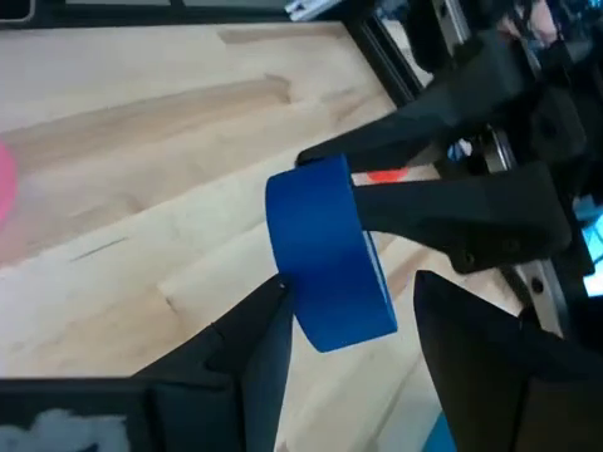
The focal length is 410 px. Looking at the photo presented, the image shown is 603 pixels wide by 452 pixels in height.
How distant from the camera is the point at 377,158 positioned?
14.9cm

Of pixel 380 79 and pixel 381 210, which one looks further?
pixel 380 79

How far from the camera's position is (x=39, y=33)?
27.7 cm

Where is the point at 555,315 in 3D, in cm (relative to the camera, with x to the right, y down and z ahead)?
(9.0, 3.2, 13.9)

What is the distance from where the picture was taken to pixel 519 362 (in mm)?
64

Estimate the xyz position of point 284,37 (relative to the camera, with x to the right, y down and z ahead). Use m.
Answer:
(-0.019, -0.210, 0.457)

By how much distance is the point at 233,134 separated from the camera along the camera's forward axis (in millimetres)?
350

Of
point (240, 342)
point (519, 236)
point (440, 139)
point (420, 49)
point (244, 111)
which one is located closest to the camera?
point (240, 342)

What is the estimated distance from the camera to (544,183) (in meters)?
0.125

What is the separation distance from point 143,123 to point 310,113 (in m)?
0.185

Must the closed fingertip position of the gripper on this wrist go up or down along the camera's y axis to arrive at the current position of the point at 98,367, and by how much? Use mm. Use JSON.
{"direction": "down", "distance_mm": 57}

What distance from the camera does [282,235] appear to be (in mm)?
112

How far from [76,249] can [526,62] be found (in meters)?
0.241

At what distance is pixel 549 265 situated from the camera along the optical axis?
0.465ft

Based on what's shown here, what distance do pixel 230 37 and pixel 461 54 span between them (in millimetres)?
306

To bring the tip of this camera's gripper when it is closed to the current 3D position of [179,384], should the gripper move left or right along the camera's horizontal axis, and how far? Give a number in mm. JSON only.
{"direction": "left", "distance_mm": 29}

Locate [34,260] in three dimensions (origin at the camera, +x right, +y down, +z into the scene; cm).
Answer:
(-14.1, 1.8, 22.5)

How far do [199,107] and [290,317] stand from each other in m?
0.282

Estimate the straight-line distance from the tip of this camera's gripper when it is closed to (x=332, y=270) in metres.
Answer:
0.011

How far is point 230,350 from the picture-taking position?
0.067 meters

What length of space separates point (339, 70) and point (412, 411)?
0.388 meters

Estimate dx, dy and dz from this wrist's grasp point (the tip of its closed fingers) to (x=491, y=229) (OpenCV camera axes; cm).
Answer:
(4.6, -1.7, 2.4)

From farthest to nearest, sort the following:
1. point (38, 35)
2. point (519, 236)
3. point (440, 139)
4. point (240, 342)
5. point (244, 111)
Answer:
point (244, 111)
point (38, 35)
point (440, 139)
point (519, 236)
point (240, 342)

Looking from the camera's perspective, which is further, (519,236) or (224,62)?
(224,62)

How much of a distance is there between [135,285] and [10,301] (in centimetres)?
6.1

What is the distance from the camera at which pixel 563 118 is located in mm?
139

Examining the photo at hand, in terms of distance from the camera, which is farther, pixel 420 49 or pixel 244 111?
pixel 244 111
